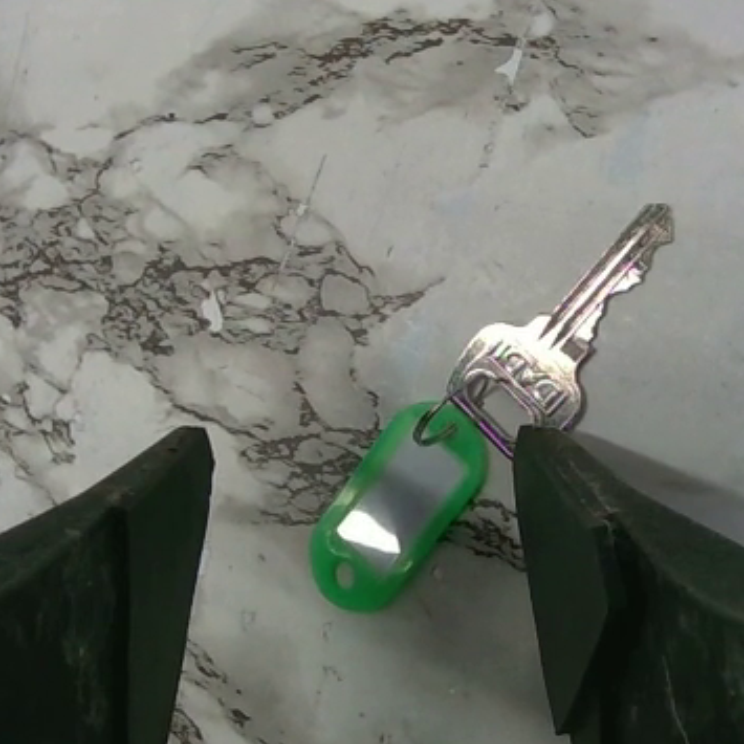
Turn the image a quarter turn anticlockwise: which of the green tag located at (407, 493) or the silver key located at (533, 359) is then nearer the left-hand edge?
the silver key
Sweeping across the image from its right edge, which of the silver key located at (533, 359) or the green tag located at (407, 493) would the gripper draw level with first?
the silver key
Someone behind the camera has a finger on the silver key located at (533, 359). Should I tell them to slide it right or left to reach the green tag located at (407, 493)?
left
